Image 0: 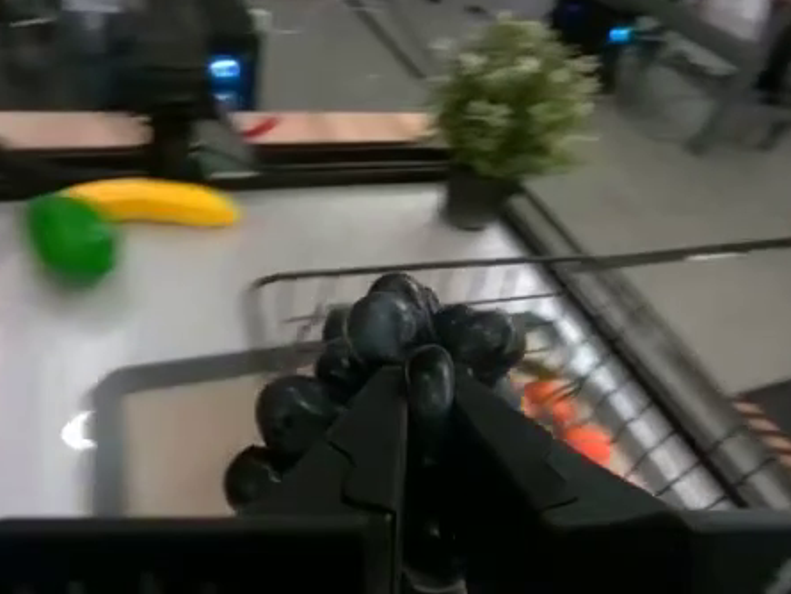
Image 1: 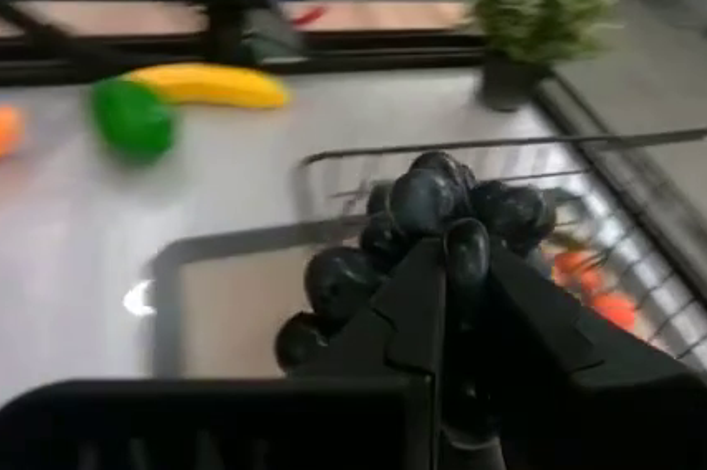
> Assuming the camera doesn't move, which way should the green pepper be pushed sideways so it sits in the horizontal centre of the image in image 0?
Right
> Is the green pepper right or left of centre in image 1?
Left
